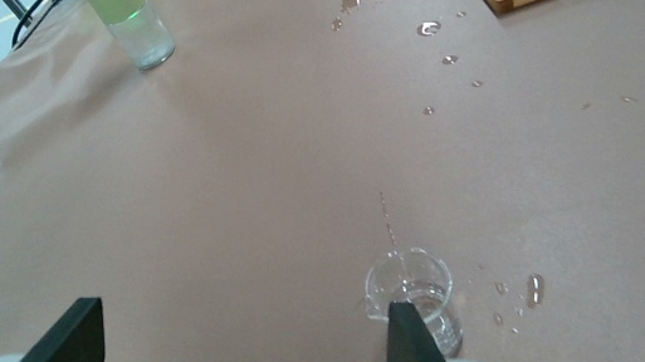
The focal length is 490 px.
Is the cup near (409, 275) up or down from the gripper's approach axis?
Down.
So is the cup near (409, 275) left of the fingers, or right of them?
Right.
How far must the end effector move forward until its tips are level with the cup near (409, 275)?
~167 mm.
